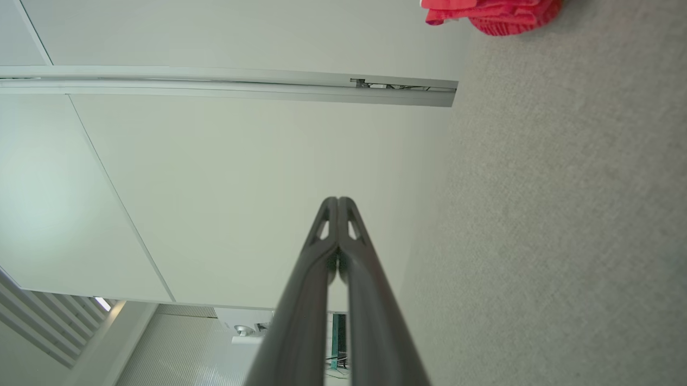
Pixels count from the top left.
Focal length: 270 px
Assess if the surface at x=631, y=283 is at a larger distance from the camera than the surface at x=393, y=147. Return a boolean.
false
The surface at x=239, y=188 or the surface at x=267, y=134, farther from camera?
surface at x=239, y=188
Quick sanity check: the surface at x=609, y=327 more than 58 mm out from the camera? Return a boolean.
true
Estimate the camera's range to the surface at x=118, y=283. I need it in mm. Leave out the unit.
1108
At what distance from the camera does the surface at x=73, y=71 appear (mm)? Leave out the unit.
605
